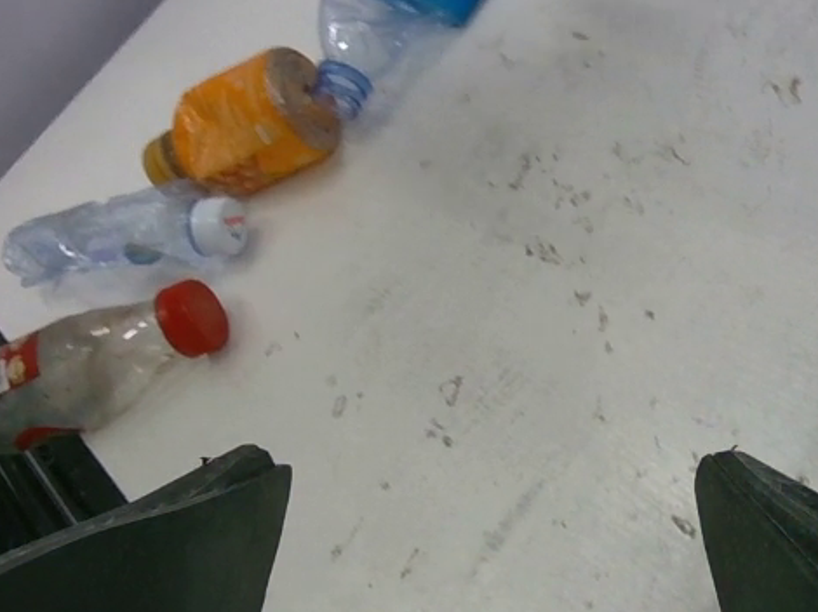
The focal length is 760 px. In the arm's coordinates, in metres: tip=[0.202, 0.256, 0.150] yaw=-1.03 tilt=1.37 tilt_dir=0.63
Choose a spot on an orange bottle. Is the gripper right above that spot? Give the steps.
Orange bottle: at (251, 133)
Spot straight below the gripper: (656, 598)
Offset right in the image: about -0.190 m
Offset up in the image: about 0.255 m
Image right, in the arm's axes = (cos(yaw), sin(yaw)) = (cos(-1.03), sin(-1.03)) = (0.515, -0.857)
Image up, in the arm's axes = (-sin(yaw), cos(yaw)) = (0.857, 0.515)
Move = offset right * image right + offset up * image up = -0.190 * (0.515, -0.857) + 0.255 * (0.857, 0.515) = (0.121, 0.294) m
Target = tip + move = (0.202, 0.256) + (0.121, 0.294) = (0.323, 0.550) m
Length of the move = sqrt(0.121^2 + 0.294^2) = 0.318 m
Lined up (within 0.02 m)? 0.318 >= 0.02, so no
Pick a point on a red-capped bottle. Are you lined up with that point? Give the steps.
Red-capped bottle: at (51, 385)
Spot straight below the gripper: (656, 598)
Offset right in the image: about -0.298 m
Offset up in the image: about 0.122 m
Image right, in the arm's axes = (cos(yaw), sin(yaw)) = (cos(-1.03), sin(-1.03)) = (0.515, -0.857)
Image up, in the arm's axes = (-sin(yaw), cos(yaw)) = (0.857, 0.515)
Move = offset right * image right + offset up * image up = -0.298 * (0.515, -0.857) + 0.122 * (0.857, 0.515) = (-0.049, 0.318) m
Target = tip + move = (0.202, 0.256) + (-0.049, 0.318) = (0.153, 0.574) m
Length of the move = sqrt((-0.049)^2 + 0.318^2) = 0.322 m
Lined up (within 0.02 m)? 0.322 >= 0.02, so no
